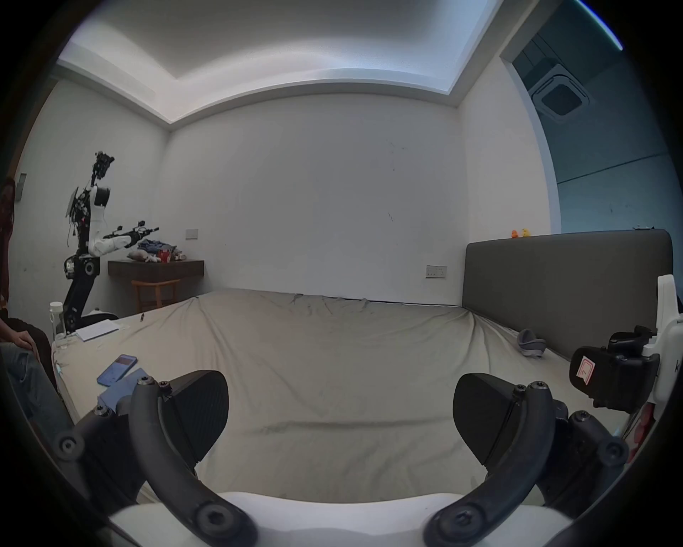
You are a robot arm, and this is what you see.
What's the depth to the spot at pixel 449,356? about 2 ft
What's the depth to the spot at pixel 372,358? about 2 ft
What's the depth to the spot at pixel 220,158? about 5 ft
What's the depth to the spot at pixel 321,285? about 5 ft
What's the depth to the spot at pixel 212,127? about 5 ft
